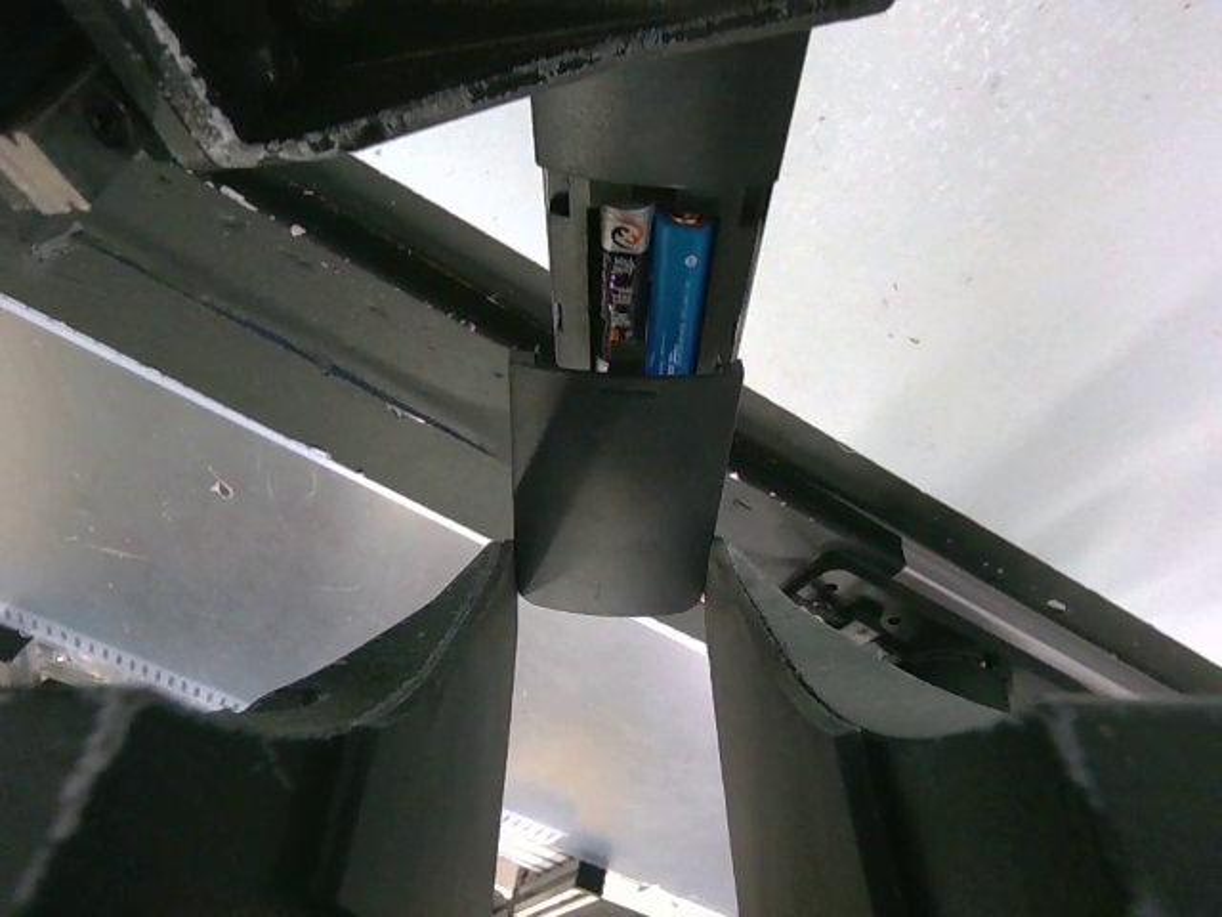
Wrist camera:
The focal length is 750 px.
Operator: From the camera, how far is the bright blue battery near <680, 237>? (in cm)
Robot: 10.8 centimeters from the camera.
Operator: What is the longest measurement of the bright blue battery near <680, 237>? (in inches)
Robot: 1.0 inches or so.
